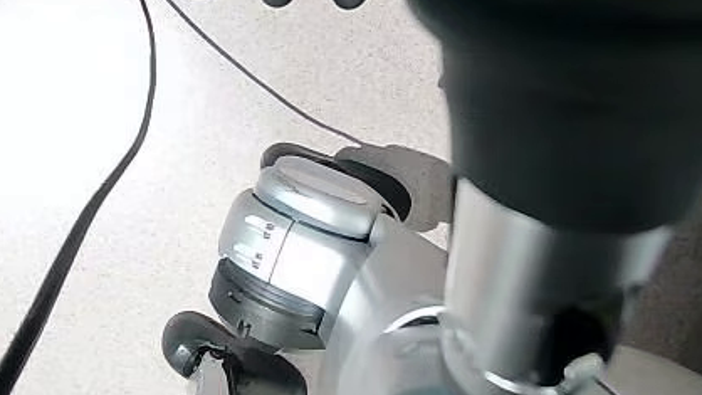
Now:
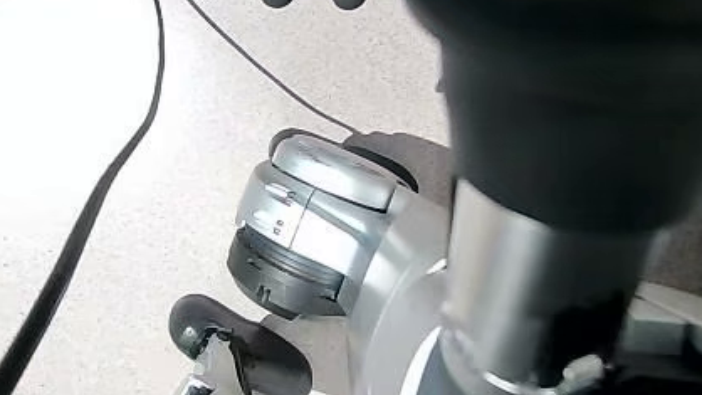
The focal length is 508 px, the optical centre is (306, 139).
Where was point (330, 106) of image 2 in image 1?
[322, 118]
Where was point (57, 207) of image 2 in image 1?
[48, 227]
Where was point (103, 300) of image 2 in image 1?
[96, 318]
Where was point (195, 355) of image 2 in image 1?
[188, 374]
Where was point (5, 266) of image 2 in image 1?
out of view
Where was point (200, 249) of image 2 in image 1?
[193, 266]
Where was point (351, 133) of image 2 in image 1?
[345, 144]
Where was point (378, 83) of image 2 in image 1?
[369, 95]
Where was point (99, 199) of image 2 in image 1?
[85, 224]
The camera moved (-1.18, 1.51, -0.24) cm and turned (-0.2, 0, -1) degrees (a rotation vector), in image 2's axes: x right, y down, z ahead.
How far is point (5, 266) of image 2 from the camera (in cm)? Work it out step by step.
Match in image 1: out of view, so can't triangulate
Depth by eye: about 60.6 cm
